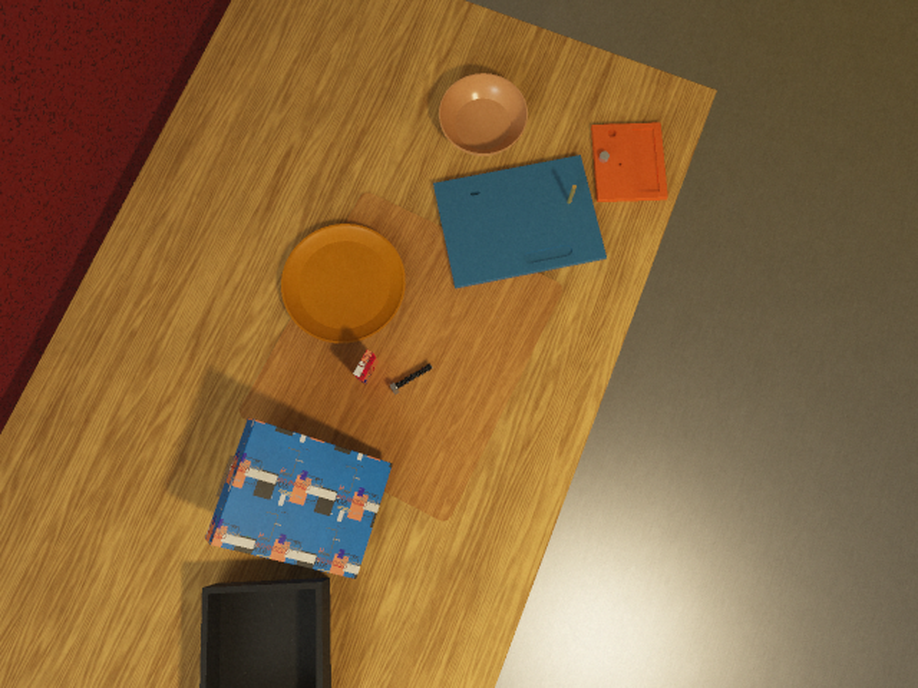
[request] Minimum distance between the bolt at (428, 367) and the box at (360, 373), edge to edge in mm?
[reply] 26
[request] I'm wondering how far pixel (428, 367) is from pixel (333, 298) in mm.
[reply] 159
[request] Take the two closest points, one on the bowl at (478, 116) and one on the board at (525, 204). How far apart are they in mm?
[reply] 22
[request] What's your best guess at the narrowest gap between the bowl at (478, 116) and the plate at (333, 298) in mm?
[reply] 158
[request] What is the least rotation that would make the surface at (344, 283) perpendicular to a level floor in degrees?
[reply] 90
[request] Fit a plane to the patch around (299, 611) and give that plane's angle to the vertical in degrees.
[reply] 90
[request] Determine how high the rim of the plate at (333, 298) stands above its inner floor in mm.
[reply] 9
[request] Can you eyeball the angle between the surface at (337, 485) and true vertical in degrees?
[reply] 59
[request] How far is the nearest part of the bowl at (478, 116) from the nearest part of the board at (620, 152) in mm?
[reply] 94
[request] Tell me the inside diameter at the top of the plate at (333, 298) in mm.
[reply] 160
